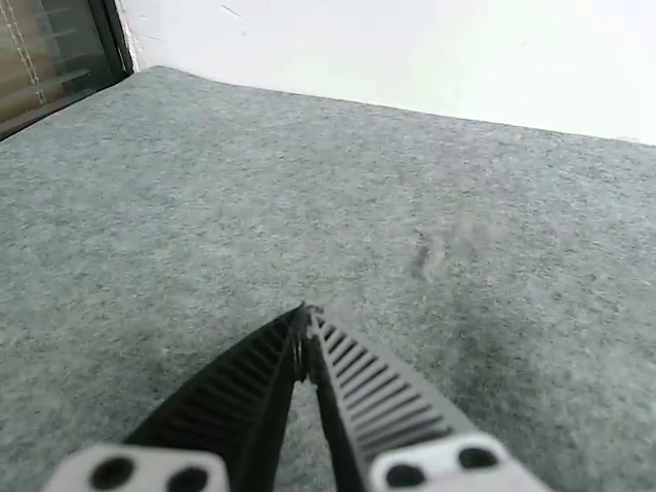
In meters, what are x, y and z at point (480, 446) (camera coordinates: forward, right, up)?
(0.078, 0.025, -0.034)

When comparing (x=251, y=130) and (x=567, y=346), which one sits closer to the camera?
(x=567, y=346)

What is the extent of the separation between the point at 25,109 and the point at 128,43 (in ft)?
0.465

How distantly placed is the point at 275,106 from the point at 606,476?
1.312 ft

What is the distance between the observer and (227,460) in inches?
3.07

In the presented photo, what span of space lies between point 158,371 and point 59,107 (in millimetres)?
386

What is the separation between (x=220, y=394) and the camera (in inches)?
3.75

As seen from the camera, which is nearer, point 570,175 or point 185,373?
point 185,373

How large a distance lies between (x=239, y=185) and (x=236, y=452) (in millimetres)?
295

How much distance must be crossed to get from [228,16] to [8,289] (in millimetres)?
334

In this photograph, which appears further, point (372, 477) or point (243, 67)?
point (243, 67)

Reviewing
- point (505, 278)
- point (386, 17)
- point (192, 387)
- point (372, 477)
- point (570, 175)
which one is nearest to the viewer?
point (372, 477)

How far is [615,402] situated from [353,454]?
0.185 meters

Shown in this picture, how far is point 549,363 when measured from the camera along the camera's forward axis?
0.228m

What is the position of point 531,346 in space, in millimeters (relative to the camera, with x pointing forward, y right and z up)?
(236, 104, -52)

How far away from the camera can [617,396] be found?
214 millimetres

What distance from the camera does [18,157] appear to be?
1.308 feet

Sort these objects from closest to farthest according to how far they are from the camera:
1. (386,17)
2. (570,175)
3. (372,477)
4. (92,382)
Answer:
(372,477) < (92,382) < (570,175) < (386,17)

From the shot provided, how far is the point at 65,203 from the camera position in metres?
0.345

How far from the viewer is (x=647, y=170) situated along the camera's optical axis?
1.180 feet

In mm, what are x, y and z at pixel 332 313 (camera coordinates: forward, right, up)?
(256, 3, -37)

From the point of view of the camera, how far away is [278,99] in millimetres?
476

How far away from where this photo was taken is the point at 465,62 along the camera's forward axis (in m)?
0.408
